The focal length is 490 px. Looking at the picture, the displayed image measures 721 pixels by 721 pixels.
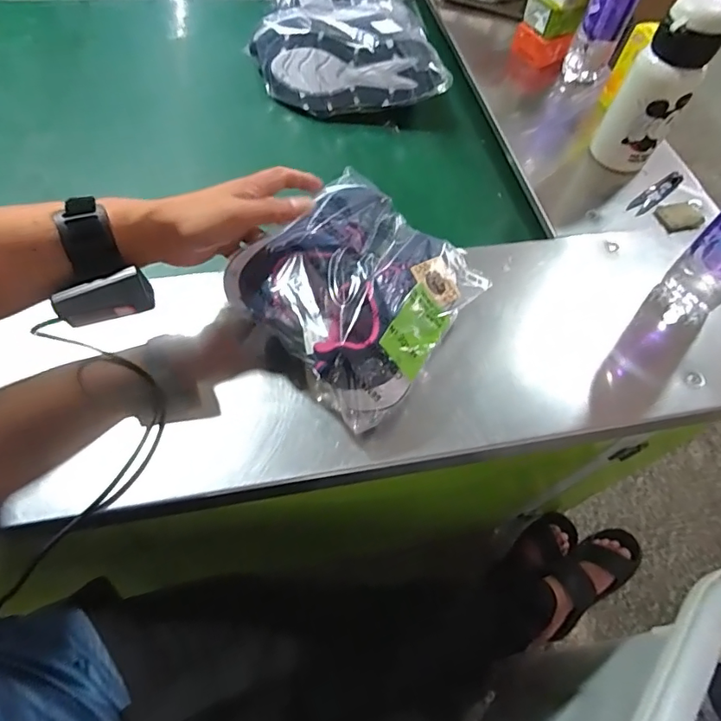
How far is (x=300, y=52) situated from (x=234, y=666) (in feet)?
2.500

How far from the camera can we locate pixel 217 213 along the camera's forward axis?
0.398 metres

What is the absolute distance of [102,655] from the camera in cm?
39.6

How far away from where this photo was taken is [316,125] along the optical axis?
0.720m

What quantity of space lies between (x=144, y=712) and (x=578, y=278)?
1.906 ft

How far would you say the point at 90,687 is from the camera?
0.366 meters

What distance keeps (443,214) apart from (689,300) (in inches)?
12.41

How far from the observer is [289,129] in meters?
0.719

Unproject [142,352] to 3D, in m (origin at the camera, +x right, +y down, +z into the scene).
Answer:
(-0.214, -0.008, 0.478)

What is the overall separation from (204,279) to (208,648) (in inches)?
14.35

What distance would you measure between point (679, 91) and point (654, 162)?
0.113m

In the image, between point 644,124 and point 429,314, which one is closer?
point 429,314

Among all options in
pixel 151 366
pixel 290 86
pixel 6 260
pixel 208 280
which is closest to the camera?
pixel 6 260

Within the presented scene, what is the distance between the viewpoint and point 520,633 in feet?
2.703

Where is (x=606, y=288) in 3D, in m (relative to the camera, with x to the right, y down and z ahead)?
(0.280, -0.082, 0.554)

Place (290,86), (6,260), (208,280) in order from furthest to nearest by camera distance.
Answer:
(290,86) → (208,280) → (6,260)

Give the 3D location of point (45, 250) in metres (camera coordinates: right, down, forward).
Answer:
(-0.236, -0.082, 0.364)

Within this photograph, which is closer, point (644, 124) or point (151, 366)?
point (151, 366)

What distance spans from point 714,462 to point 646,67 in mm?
1034

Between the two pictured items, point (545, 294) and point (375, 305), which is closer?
point (375, 305)

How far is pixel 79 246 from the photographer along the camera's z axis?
0.371 m

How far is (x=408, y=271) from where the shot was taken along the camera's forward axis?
0.440 metres

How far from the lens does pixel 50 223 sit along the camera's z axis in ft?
1.197
